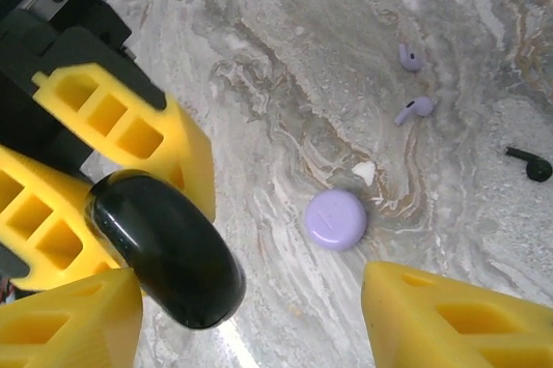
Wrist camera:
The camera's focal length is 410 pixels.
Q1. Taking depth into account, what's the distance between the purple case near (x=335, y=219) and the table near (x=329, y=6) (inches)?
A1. 9.3 in

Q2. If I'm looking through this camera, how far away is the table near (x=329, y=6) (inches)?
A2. 17.2 in

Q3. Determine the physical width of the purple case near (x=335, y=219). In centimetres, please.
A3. 4.8 cm

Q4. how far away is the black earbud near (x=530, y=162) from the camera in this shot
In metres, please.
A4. 0.280 m

